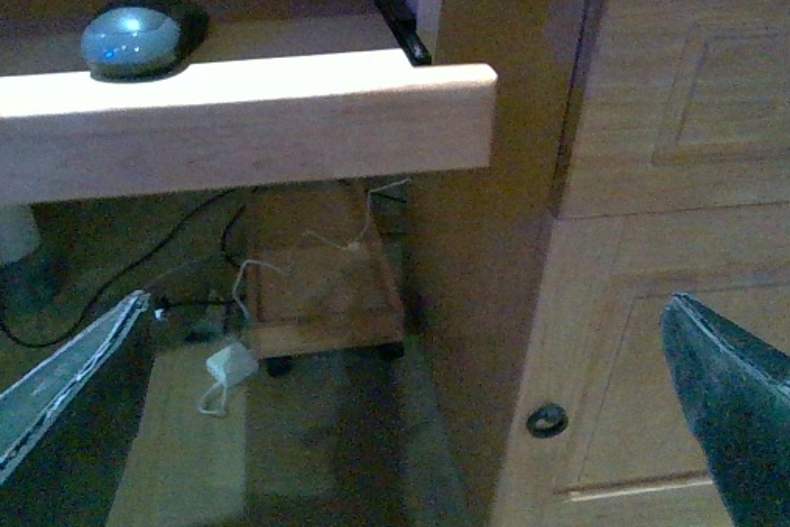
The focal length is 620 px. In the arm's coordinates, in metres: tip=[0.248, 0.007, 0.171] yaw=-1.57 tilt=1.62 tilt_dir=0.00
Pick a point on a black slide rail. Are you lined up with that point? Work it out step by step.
Black slide rail: at (393, 7)
Spot straight below the gripper: (399, 503)
Gap right in the image ≈ 0.016 m
Gap up in the image ≈ 0.302 m
Image right, in the arm's axes = (cos(yaw), sin(yaw)) = (cos(-1.57), sin(-1.57)) = (0.001, -1.000)
Image up, in the arm's axes = (-sin(yaw), cos(yaw)) = (1.000, 0.001)
Move = gap right × image right + gap up × image up = 0.016 × (0.001, -1.000) + 0.302 × (1.000, 0.001) = (0.302, -0.016) m
New position = tip + move = (0.248, 0.007) + (0.302, -0.016) = (0.550, -0.009) m
Length of the move = √(0.302² + (-0.016)²) = 0.302 m
Lined up (within 0.02 m)? 0.302 ≥ 0.02, so no
